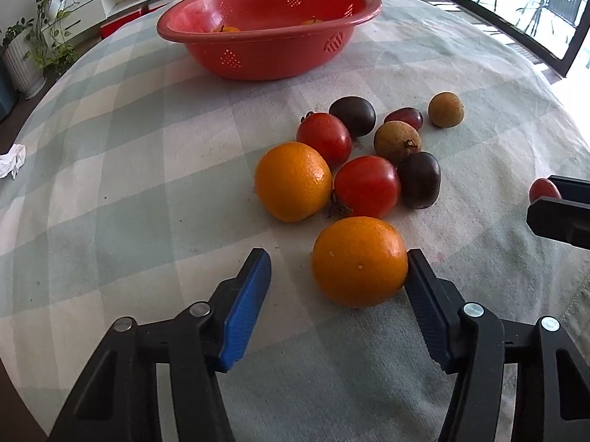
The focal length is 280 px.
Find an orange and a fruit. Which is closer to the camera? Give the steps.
Orange: at (360, 254), depth ≈ 9.8 cm
Fruit: at (293, 179), depth ≈ 12.3 cm
Compare the depths: 9.8 < 12.3
Closer to the camera: orange
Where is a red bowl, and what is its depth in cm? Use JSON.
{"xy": [272, 47], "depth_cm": 16.4}
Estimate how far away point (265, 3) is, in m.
0.264
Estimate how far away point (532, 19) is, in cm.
160.7
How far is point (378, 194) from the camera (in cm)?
12.8
